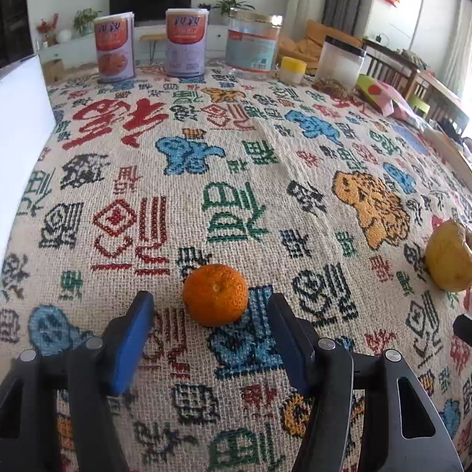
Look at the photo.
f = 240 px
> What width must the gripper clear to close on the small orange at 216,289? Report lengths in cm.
Close to 3.1 cm.
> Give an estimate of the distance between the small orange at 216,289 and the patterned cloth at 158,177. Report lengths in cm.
Somewhere around 10.6 cm.
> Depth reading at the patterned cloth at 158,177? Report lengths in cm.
Somewhere near 17.5 cm.
